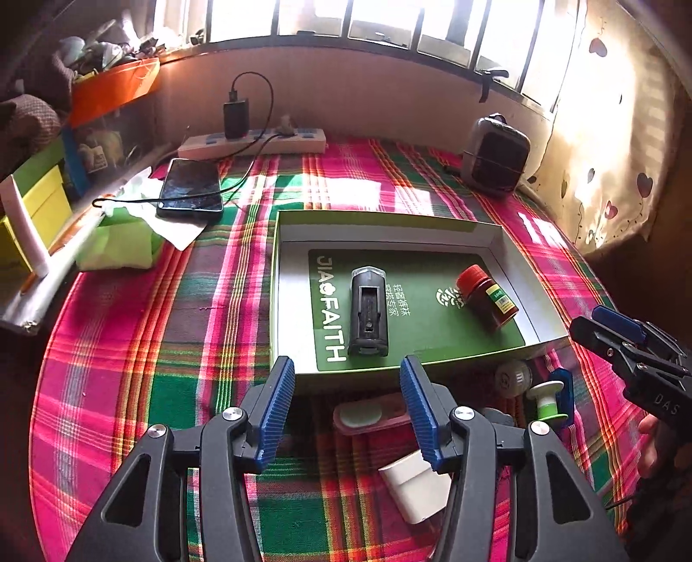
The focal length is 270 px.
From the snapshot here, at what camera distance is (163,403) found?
13.5cm

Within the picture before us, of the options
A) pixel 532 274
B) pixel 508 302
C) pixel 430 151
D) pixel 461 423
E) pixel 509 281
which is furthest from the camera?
pixel 430 151

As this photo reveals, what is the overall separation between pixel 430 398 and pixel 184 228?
0.25 metres

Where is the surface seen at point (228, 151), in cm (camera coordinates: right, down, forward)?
(-19.0, -23.0, 35.7)

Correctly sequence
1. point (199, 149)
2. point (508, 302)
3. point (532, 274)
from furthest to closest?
point (199, 149) → point (532, 274) → point (508, 302)

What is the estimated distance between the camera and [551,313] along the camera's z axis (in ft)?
0.63

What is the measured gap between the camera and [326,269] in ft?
0.74

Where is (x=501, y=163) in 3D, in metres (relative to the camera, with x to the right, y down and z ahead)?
(0.266, -0.222, 0.358)

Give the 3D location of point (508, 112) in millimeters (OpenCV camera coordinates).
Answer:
(387, -431, 434)

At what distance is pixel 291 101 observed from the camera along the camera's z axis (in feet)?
1.39

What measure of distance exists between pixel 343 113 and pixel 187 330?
0.50 m

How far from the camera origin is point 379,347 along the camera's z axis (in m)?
0.17

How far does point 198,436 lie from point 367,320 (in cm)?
12.6

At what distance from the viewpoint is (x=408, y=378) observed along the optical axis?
10.0 centimetres

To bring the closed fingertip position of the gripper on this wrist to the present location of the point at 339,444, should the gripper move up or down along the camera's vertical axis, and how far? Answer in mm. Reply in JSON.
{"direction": "down", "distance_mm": 54}

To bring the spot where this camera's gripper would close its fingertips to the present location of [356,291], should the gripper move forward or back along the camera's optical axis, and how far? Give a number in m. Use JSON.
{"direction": "forward", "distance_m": 0.059}

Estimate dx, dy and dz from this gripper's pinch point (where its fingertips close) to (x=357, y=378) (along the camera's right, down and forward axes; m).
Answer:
(0.007, 0.011, 0.010)

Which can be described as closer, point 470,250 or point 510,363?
point 510,363

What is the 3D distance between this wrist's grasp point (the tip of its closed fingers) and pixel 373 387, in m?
0.04

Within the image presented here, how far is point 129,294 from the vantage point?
0.593 ft

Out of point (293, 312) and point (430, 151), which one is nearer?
point (293, 312)

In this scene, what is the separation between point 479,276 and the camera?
0.675ft

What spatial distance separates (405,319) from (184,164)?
352 millimetres

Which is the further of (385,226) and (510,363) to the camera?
(385,226)

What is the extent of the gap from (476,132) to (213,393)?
48.9 cm

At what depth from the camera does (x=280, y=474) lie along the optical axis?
12.3 cm

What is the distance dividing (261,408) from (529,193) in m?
0.64
